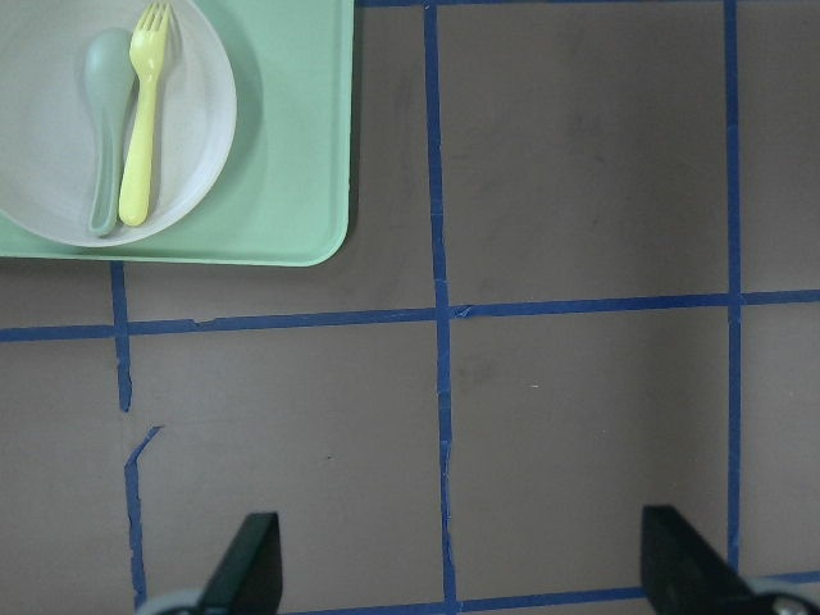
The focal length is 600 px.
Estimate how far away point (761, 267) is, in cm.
48.8
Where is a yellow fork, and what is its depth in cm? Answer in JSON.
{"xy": [149, 37], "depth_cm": 42.0}
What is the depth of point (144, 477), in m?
0.464
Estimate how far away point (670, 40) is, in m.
0.466
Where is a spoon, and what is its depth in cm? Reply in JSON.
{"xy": [109, 71], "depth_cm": 43.2}
